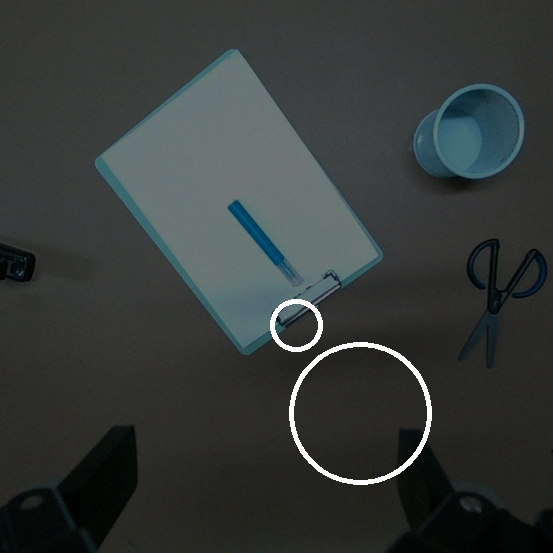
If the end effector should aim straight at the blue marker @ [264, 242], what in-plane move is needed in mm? left by 30 mm, up by 59 mm
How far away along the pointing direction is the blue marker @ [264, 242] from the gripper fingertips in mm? approx. 389 mm
